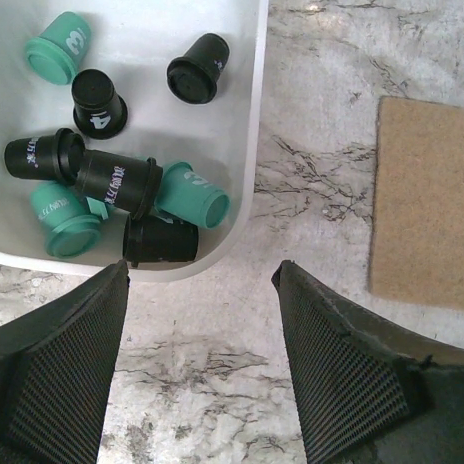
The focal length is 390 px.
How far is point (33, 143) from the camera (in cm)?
24.0
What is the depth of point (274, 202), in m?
0.276
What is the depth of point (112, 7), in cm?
29.3
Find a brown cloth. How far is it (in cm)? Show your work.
Pixel: (441, 244)
Opposite edges: (443, 306), (455, 108)
Size in pixels = sqrt((455 - 443)**2 + (306 - 108)**2) = 198 px
True size ~ 14.7 cm
Depth = focal length * true size / size in pixels = 390 * 14.7 / 198 = 29.0 cm
